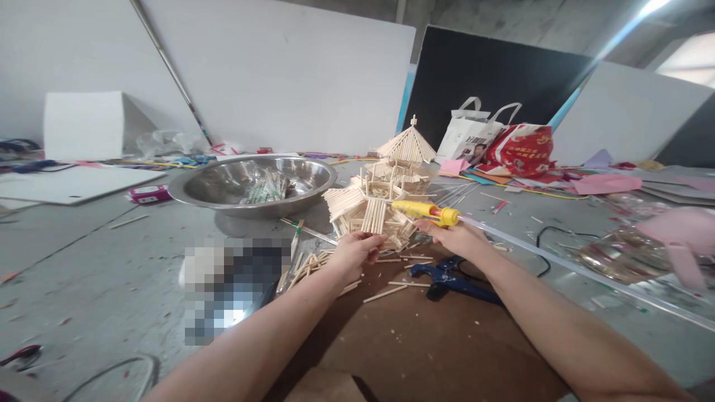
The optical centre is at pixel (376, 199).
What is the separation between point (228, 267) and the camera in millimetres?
284

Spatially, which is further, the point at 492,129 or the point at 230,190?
the point at 492,129

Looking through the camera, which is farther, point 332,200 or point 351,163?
point 351,163

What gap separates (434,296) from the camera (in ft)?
0.934

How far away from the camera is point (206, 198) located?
398 millimetres

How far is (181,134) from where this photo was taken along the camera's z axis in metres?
0.600

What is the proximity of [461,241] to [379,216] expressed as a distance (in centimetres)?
13.4

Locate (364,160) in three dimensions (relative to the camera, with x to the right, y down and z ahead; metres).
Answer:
(-0.057, -0.251, 0.863)

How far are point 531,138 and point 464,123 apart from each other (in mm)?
262

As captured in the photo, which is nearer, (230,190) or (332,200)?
(332,200)

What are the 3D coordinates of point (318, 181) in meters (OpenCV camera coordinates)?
(-0.159, -0.067, 0.490)

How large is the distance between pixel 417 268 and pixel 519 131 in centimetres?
80.7

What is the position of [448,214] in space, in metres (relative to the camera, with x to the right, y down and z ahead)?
(0.090, 0.025, 0.220)

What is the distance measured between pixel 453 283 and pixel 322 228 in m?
0.295

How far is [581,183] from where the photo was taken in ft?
2.476

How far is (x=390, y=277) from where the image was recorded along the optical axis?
0.312m

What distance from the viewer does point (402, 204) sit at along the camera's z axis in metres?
0.272

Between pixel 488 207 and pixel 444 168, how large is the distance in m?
0.326

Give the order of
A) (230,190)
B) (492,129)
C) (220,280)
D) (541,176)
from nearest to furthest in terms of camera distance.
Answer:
(220,280) < (230,190) < (492,129) < (541,176)

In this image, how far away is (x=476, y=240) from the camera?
0.222 meters

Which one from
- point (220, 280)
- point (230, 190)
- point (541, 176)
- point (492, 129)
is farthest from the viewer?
point (541, 176)

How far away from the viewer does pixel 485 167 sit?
2.807ft

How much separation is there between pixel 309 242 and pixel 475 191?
60.5cm
